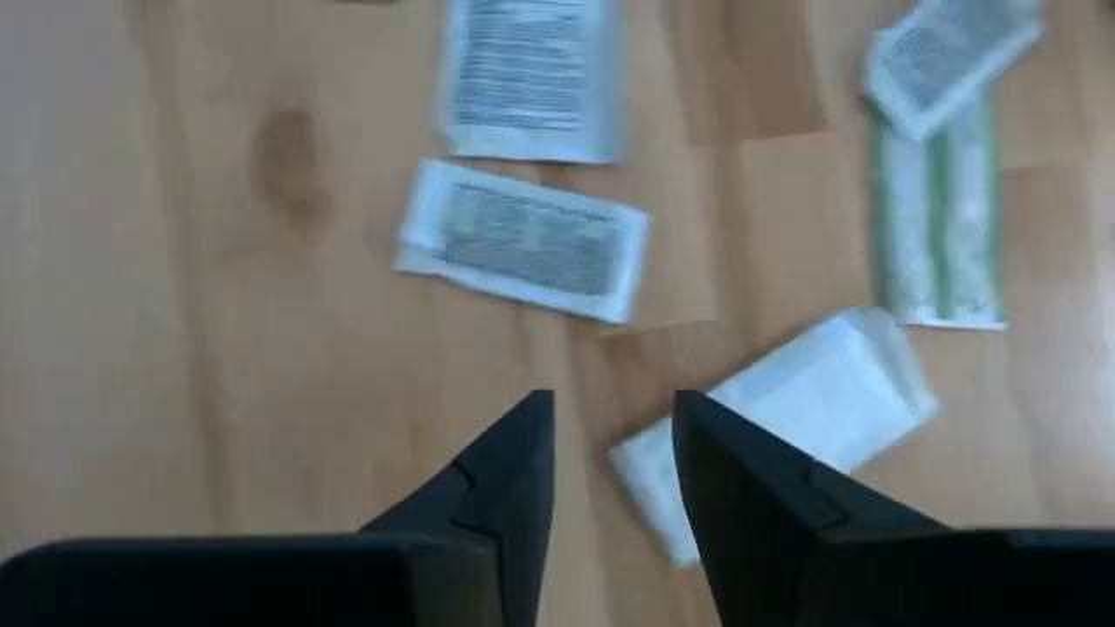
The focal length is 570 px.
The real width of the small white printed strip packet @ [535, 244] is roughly 32mm.
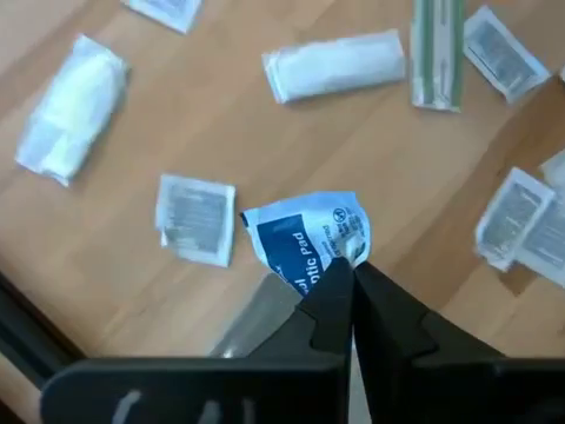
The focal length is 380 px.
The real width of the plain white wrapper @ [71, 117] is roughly 43mm.
